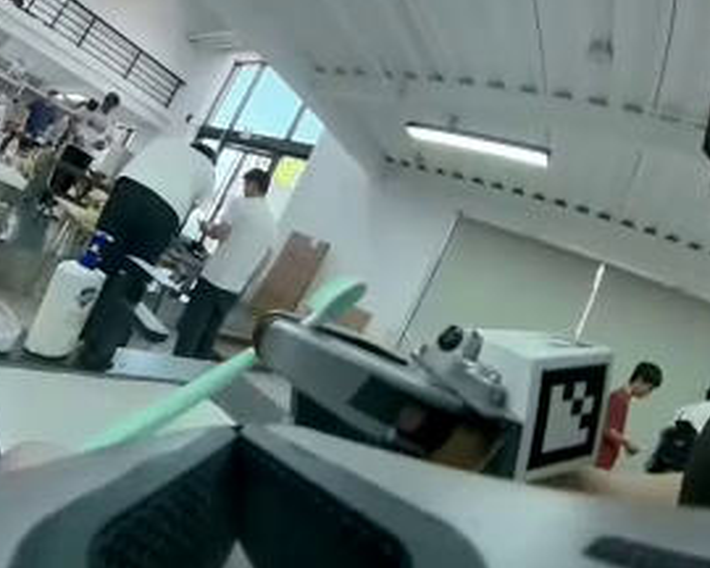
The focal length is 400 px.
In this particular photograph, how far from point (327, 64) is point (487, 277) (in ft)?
8.39

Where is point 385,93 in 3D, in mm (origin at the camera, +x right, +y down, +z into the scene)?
(295, -1494, 3009)

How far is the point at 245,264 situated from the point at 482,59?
2.00 meters

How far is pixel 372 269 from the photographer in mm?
4500

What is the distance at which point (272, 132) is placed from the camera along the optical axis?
191.70 inches

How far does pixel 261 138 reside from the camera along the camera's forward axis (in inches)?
192.33

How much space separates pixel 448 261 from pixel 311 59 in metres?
2.43

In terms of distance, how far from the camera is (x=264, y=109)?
4935 mm

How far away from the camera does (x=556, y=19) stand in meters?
1.81

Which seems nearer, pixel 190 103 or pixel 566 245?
pixel 566 245

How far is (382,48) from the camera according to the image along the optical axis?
8.629ft

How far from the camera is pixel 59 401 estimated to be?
396mm

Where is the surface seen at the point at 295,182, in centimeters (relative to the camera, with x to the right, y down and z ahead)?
(-71.1, -127.5, 487.1)

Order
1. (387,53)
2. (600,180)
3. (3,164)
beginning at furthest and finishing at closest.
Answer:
1. (600,180)
2. (387,53)
3. (3,164)

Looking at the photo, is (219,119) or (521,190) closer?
(521,190)

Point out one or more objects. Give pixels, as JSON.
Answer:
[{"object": "toothbrush", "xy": [193, 395]}]

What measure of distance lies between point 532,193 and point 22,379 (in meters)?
4.30

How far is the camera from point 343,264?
462.3 centimetres
